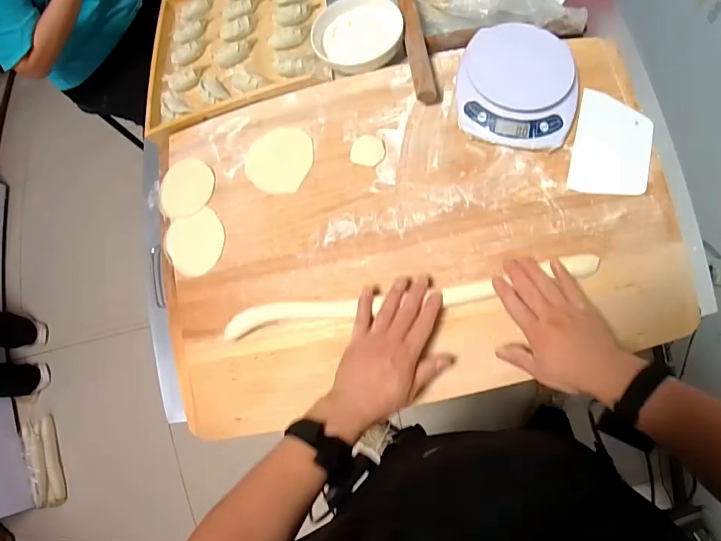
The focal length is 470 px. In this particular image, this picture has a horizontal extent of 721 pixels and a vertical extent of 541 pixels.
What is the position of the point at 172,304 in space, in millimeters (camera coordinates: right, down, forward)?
(-265, 43, 619)

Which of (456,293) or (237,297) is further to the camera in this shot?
(237,297)

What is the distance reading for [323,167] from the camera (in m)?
0.601

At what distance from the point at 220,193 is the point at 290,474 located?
0.392m

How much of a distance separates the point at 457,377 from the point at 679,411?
0.841ft

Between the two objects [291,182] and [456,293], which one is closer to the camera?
[456,293]

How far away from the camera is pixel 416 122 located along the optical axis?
1.924 feet

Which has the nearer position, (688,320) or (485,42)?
(688,320)

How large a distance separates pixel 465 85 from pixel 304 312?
35.0 cm

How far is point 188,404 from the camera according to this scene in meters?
0.589

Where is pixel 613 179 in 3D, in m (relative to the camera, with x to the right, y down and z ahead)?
(0.311, -0.119, 0.521)

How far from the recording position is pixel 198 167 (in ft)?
2.096

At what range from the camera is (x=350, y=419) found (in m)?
0.448

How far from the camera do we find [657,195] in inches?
20.12

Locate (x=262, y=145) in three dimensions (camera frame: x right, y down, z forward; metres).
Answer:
(-0.138, -0.168, 0.621)

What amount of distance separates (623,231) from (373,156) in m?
0.328

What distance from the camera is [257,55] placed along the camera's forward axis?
68.3 centimetres

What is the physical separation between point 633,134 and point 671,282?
0.202 m

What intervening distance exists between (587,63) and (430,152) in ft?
0.851

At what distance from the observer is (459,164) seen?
1.863 feet

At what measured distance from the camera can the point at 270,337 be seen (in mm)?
579
